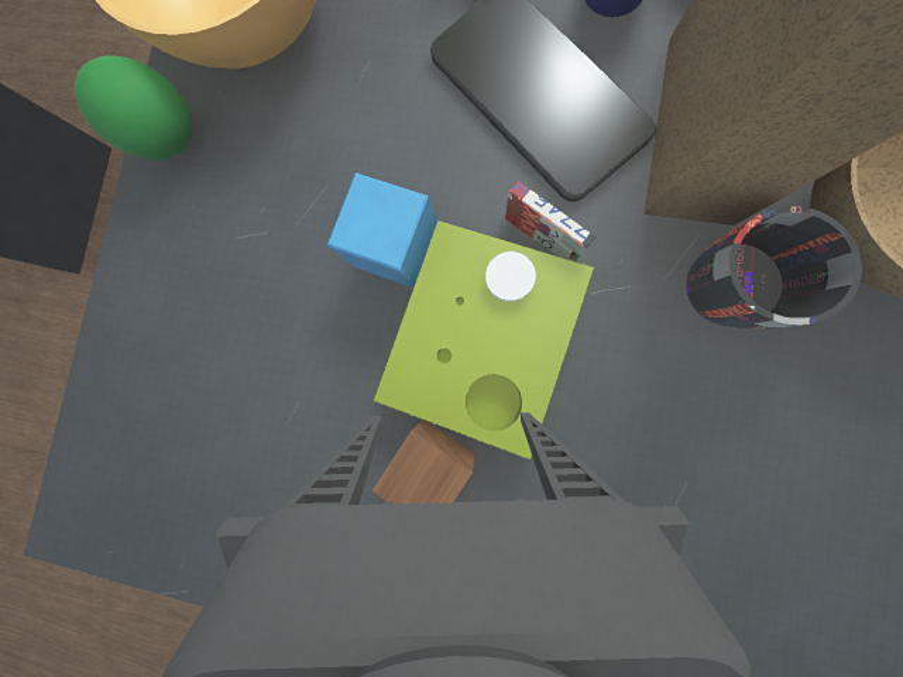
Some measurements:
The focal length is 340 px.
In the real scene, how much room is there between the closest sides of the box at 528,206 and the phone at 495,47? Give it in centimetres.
2.6

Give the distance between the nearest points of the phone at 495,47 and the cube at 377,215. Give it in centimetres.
7.6

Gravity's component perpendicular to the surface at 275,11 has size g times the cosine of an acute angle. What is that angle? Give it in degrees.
79

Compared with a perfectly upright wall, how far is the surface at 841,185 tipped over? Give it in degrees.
3

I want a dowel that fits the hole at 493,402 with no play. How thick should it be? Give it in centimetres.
3.4

